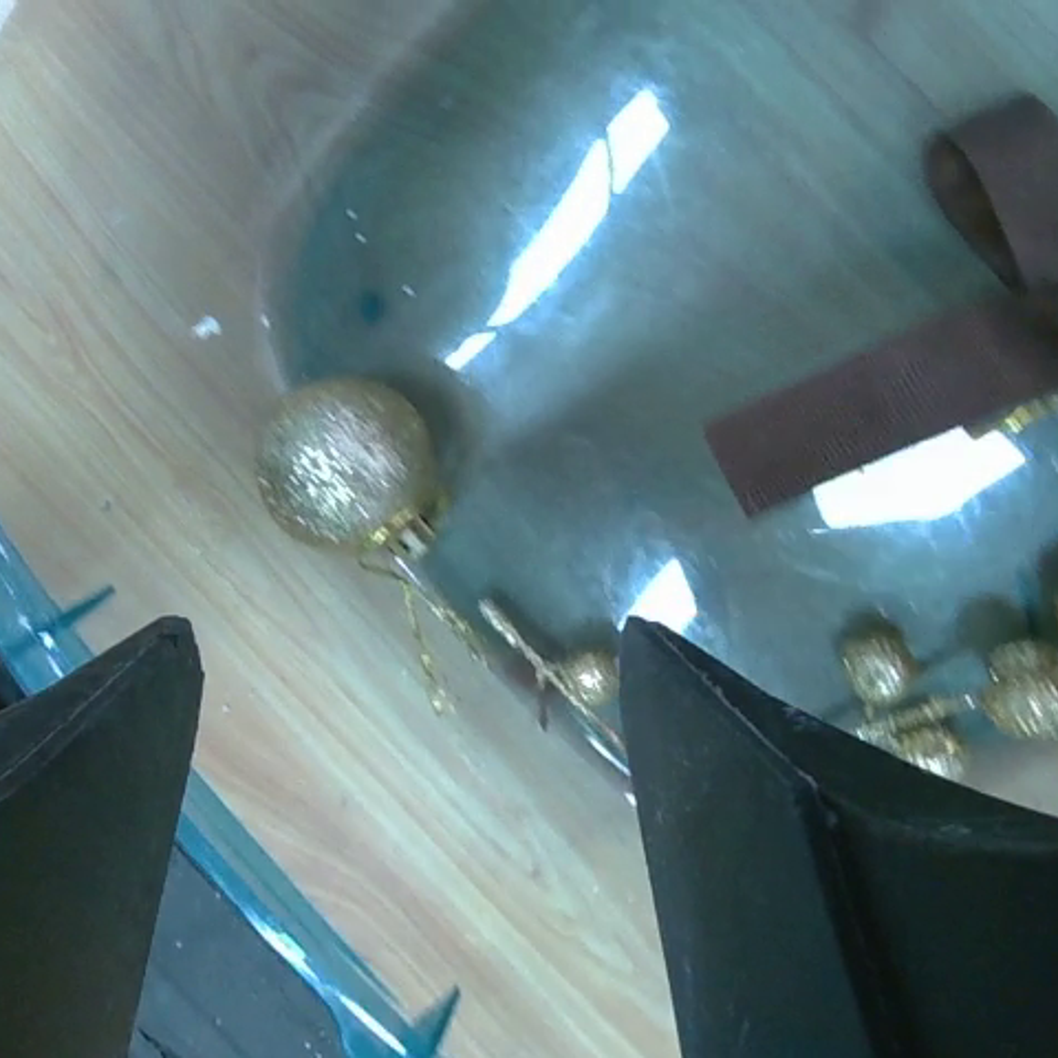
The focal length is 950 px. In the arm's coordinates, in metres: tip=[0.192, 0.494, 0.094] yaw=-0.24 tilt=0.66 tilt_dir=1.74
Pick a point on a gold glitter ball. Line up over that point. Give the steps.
Gold glitter ball: at (347, 459)
Spot straight below the gripper: (482, 515)
Error right in the image ≈ -0.021 m
Error up in the image ≈ 0.019 m
Image right, in the arm's axes = (cos(yaw), sin(yaw)) = (cos(-0.24), sin(-0.24)) = (0.971, -0.238)
Image up, in the arm's axes = (-sin(yaw), cos(yaw)) = (0.238, 0.971)
Move = error right × image right + error up × image up = -0.021 × (0.971, -0.238) + 0.019 × (0.238, 0.971) = (-0.016, 0.023) m
Goal = tip + move = (0.192, 0.494) + (-0.016, 0.023) = (0.176, 0.517) m
Distance to move = √((-0.016)² + 0.023²) = 0.028 m
Lined up before the move (within 0.02 m)? 0.028 ≥ 0.02, so no
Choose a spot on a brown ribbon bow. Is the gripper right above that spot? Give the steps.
Brown ribbon bow: at (1026, 353)
Spot straight below the gripper: (482, 515)
Error right in the image ≈ 0.096 m
Error up in the image ≈ 0.042 m
Image right, in the arm's axes = (cos(yaw), sin(yaw)) = (cos(-0.24), sin(-0.24)) = (0.971, -0.238)
Image up, in the arm's axes = (-sin(yaw), cos(yaw)) = (0.238, 0.971)
Move = error right × image right + error up × image up = 0.096 × (0.971, -0.238) + 0.042 × (0.238, 0.971) = (0.103, 0.018) m
Goal = tip + move = (0.192, 0.494) + (0.103, 0.018) = (0.295, 0.512) m
Distance to move = √(0.103² + 0.018²) = 0.105 m
Lined up (within 0.02 m)? 0.105 ≥ 0.02, so no
